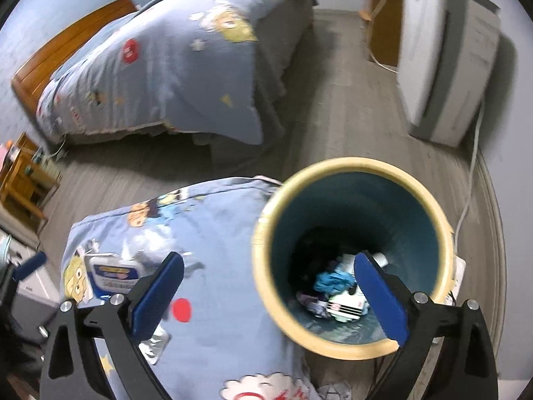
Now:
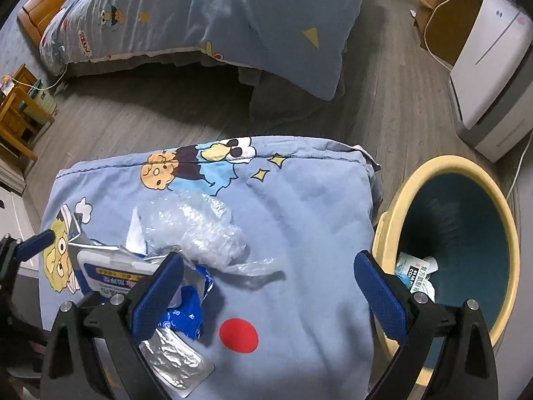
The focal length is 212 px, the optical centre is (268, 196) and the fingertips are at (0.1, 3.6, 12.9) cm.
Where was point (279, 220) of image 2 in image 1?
[201, 233]
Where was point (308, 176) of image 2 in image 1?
[216, 204]
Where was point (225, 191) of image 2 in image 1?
[173, 221]
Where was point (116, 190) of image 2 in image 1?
[114, 230]
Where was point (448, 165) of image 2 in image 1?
[330, 167]
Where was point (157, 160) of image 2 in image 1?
[137, 209]
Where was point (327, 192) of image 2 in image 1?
[227, 212]
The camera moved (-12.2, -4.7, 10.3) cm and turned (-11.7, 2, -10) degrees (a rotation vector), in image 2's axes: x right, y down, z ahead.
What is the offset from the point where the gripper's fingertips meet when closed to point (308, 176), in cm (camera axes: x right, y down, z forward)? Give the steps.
Match in image 1: (216, 204)
Lens distortion: small
Corrected for the turn = (216, 204) rotated by (11.7, -2, 10) degrees = (210, 150)
Shift in x = 210 - 308 = -98 px
Pixels from centre = 210 - 268 = -58 px
Depth = (focal length * move right - pixels from centre * move ahead) / shift = (212 * (-12.2) - (-58) * 10.3) / (-98) = (-2586.4 - (-597.4)) / (-98) = -1989 / (-98) = 20.3 cm
Right of the camera = (x - centre x) * depth / focal length = (308 - 268) * 20.3 / 212 = 3.8 cm
Down from the camera = (y - centre y) * depth / focal length = (176 - 196) * 20.3 / 212 = -1.9 cm
Offset = (right, down, depth) - fingertips = (3.8, -1.9, 20.3) - (0.1, 3.6, 12.9) = (3.7, -5.5, 7.4) cm
Would closing now pinch that exact spot? no
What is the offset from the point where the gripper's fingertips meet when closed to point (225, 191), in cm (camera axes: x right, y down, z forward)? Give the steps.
Match in image 1: (173, 221)
Lens distortion: too large to triangulate
Depth by eye: about 20.7 cm
Right of the camera = (x - centre x) * depth / focal length = (225 - 268) * 20.7 / 212 = -4.2 cm
Down from the camera = (y - centre y) * depth / focal length = (191 - 196) * 20.7 / 212 = -0.5 cm
Offset = (right, down, depth) - fingertips = (-4.2, -0.5, 20.7) - (0.1, 3.6, 12.9) = (-4.3, -4.1, 7.8) cm
Would closing now pinch that exact spot? no
